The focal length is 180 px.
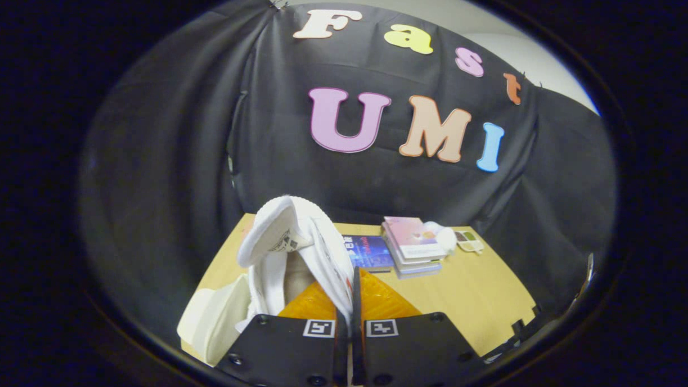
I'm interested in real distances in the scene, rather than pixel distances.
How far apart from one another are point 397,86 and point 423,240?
2.305 ft

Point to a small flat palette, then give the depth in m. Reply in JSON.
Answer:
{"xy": [470, 241], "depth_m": 0.689}

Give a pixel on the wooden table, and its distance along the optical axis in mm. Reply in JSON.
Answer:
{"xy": [472, 294], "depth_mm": 402}

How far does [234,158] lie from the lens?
69.1 cm

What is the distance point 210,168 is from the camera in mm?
596

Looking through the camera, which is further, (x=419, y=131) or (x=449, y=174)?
(x=449, y=174)

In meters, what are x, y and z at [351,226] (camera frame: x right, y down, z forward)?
(0.031, 0.150, 0.721)

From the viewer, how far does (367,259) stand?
0.52m

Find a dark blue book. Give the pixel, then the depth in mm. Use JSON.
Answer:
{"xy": [369, 252], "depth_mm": 547}

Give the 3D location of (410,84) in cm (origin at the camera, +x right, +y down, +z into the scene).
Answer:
(27.9, -54.4, 62.2)

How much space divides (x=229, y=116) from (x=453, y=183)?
1.11m

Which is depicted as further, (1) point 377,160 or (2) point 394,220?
(1) point 377,160

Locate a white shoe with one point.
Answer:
[294,243]

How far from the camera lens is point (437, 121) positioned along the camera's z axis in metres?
0.70

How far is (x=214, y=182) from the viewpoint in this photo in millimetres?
625

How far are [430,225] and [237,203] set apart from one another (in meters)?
0.84

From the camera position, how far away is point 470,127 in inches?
27.98

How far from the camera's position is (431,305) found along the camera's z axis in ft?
1.27

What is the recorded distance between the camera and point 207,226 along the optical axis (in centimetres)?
62.1

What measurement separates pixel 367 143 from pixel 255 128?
48.0 centimetres

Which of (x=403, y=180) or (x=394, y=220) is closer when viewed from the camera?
(x=394, y=220)
